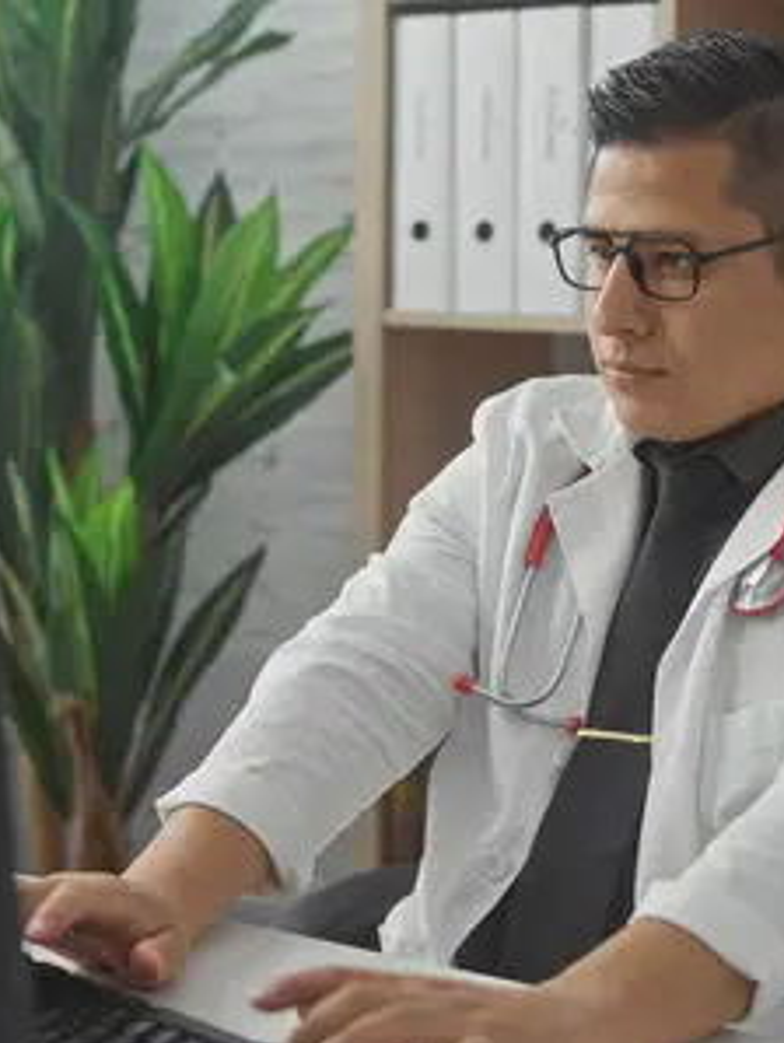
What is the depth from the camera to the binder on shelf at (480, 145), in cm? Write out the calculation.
Edge pixels: (484, 11), (484, 315)
True size across the view ~ 37.9 cm
Size in the image = 315 - 11 = 304 px
Focal length ~ 1950 px
Depth = focal length * true size / size in the image = 1950 * 37.9 / 304 = 243.1 cm
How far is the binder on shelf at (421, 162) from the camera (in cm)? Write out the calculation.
Edge pixels: (423, 15), (421, 312)
True size across the view ~ 37.8 cm
Size in the image = sqrt((423 - 421)**2 + (312 - 15)**2) = 297 px
Depth = focal length * true size / size in the image = 1950 * 37.8 / 297 = 248.2 cm
